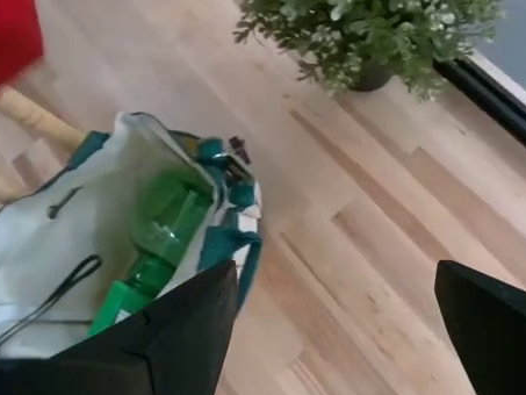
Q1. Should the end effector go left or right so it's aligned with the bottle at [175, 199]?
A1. Left.

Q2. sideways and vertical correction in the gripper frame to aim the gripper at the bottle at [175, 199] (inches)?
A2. 4.5 in left, then 1.6 in down.

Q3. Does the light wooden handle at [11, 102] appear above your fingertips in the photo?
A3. Yes.

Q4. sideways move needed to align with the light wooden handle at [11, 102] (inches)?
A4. 7.8 in left.

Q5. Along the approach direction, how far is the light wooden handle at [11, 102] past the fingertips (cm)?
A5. 14.9 cm.

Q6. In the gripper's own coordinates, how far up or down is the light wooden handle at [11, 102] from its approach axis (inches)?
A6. 1.4 in up.

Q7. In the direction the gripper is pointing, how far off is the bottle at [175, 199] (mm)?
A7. 182 mm.

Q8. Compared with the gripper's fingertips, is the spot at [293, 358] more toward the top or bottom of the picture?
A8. Bottom.

